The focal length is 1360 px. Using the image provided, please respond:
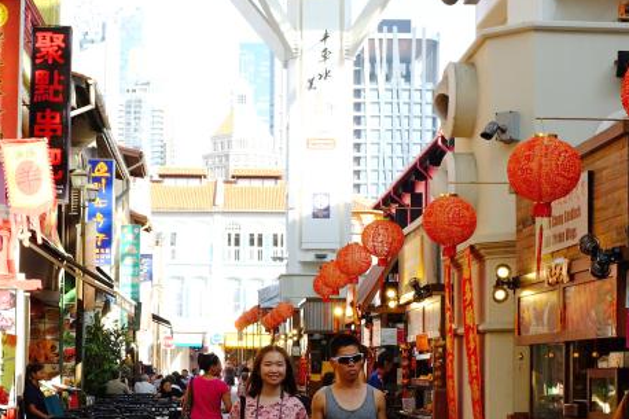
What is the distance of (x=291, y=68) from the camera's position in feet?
152

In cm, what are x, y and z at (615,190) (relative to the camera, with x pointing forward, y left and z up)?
(975, -211, 13)

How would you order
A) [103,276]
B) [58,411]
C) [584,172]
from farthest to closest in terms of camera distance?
[103,276]
[58,411]
[584,172]

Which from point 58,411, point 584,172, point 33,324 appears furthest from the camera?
point 33,324

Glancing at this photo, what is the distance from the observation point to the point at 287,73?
47051 mm

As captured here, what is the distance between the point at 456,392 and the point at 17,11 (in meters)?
9.07

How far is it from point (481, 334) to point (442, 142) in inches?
559

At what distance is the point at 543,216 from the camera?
35.2 ft

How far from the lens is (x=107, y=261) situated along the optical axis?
44444 mm

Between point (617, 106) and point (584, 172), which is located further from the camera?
point (617, 106)

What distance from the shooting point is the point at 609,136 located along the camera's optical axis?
9968mm

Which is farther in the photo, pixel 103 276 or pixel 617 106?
pixel 103 276

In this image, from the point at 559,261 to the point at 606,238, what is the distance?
1112mm

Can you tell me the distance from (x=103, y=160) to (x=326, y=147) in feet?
30.2

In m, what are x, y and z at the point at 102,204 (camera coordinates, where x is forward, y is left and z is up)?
(39.36, 6.16, 0.16)

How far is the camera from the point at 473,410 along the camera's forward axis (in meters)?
13.5

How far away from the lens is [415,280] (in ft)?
64.7

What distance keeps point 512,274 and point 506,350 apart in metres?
0.75

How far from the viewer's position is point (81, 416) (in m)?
21.6

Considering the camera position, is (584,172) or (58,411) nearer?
(584,172)

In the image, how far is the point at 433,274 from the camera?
61.3ft

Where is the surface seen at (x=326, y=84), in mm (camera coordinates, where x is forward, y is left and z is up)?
(45841, -371, 4142)

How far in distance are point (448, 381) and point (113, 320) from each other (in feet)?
105
